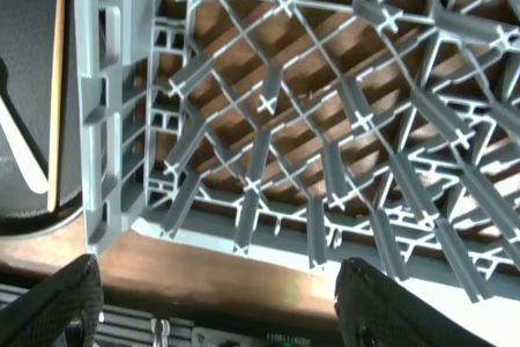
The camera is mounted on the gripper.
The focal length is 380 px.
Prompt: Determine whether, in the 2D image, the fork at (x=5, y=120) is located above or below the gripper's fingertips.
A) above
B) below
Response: A

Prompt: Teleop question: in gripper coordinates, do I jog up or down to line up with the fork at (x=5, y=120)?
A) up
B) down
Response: B

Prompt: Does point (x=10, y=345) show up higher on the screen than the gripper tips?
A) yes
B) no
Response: B

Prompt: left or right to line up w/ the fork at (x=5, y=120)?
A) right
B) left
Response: B

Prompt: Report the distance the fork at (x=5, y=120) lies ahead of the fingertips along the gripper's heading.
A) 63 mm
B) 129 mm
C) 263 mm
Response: C

